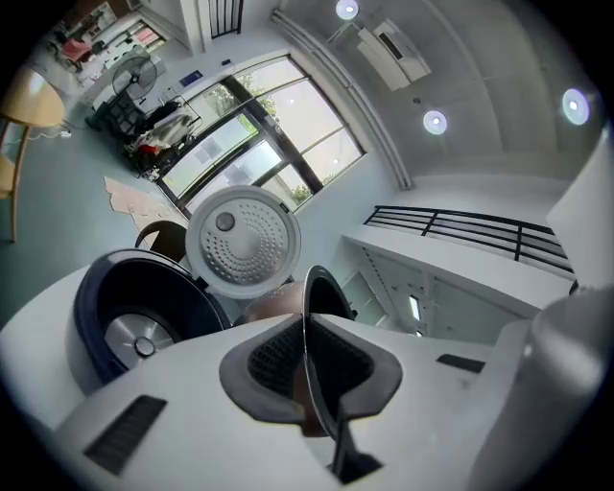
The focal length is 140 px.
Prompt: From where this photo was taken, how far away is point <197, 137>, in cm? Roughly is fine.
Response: Roughly 252 cm.

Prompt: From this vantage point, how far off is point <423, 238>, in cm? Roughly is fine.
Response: Roughly 215 cm.

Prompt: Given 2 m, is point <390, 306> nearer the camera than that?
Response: No.

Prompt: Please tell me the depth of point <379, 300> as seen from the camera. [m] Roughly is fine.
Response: Roughly 5.47 m.

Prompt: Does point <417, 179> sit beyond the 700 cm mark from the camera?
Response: No.

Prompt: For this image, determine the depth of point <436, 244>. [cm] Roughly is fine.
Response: Roughly 189 cm.

